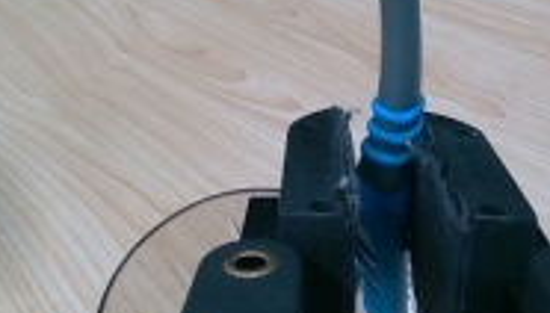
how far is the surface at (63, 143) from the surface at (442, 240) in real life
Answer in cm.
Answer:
34.1 centimetres
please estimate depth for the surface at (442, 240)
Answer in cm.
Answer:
8.4 centimetres
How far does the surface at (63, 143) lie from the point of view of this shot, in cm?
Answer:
39.1 centimetres
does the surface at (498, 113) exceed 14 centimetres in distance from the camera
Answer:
Yep
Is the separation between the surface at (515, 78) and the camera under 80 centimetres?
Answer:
Yep
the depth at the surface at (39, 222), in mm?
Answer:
351 millimetres
